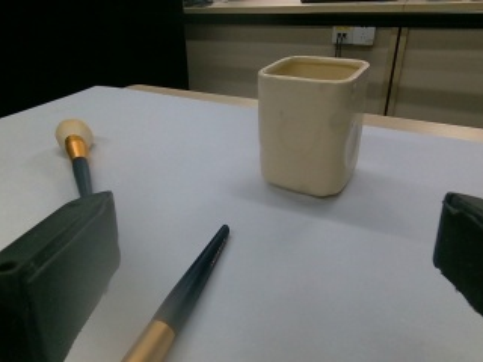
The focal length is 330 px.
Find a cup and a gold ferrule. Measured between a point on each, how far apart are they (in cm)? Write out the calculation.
Cup: pixel (311, 86), depth ≈ 24.9 cm
Gold ferrule: pixel (148, 343), depth ≈ 17.2 cm
Gap across the image ≈ 18.7 cm
Depth gap = 24.9 - 17.2 = 7.7 cm
Total distance = sqrt(gap across the image^2 + depth gap^2) = sqrt(18.7^2 + 7.7^2) = 20.2 cm
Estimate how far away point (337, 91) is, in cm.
24.4
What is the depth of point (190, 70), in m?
1.813
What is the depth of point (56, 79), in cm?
103.9
